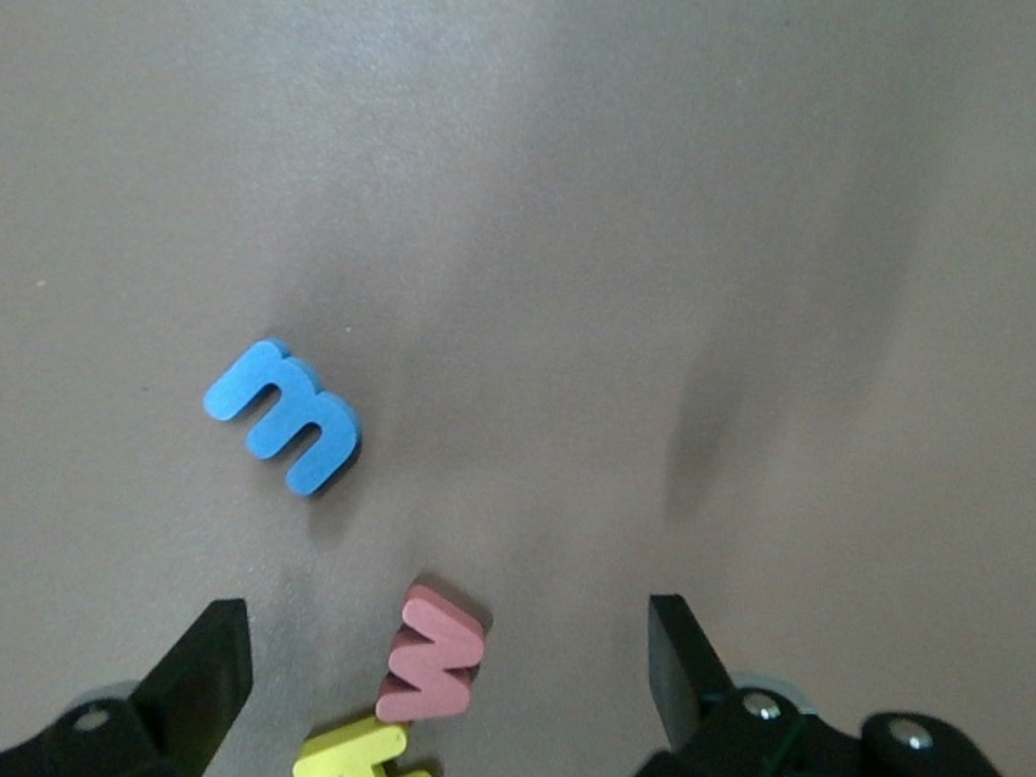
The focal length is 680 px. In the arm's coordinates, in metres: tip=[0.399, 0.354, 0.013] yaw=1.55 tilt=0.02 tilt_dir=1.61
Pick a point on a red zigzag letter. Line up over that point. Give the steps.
Red zigzag letter: at (434, 653)
Where the gripper would land: (453, 573)
Offset right in the image ≈ -0.005 m
Offset up in the image ≈ -0.020 m
Image right, in the arm's axes = (cos(yaw), sin(yaw)) = (cos(1.55), sin(1.55)) = (0.021, 1.000)
Image up, in the arm's axes = (-sin(yaw), cos(yaw)) = (-1.000, 0.021)
Move = offset right × image right + offset up × image up = -0.005 × (0.021, 1.000) + (-0.020) × (-1.000, 0.021) = (0.020, -0.005) m
Goal = tip + move = (0.399, 0.354) + (0.020, -0.005) = (0.419, 0.349) m
Distance to move = √(0.020² + (-0.005)²) = 0.021 m
Lined up before the move (within 0.02 m)? 0.021 ≥ 0.02, so no
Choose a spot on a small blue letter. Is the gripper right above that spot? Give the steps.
Small blue letter: at (268, 364)
Where the gripper would land: (453, 573)
Offset right in the image ≈ -0.043 m
Offset up in the image ≈ 0.058 m
Image right, in the arm's axes = (cos(yaw), sin(yaw)) = (cos(1.55), sin(1.55)) = (0.021, 1.000)
Image up, in the arm's axes = (-sin(yaw), cos(yaw)) = (-1.000, 0.021)
Move = offset right × image right + offset up × image up = -0.043 × (0.021, 1.000) + 0.058 × (-1.000, 0.021) = (-0.059, -0.042) m
Goal = tip + move = (0.399, 0.354) + (-0.059, -0.042) = (0.340, 0.312) m
Distance to move = √((-0.059)² + (-0.042)²) = 0.072 m
Lined up (within 0.02 m)? 0.072 ≥ 0.02, so no
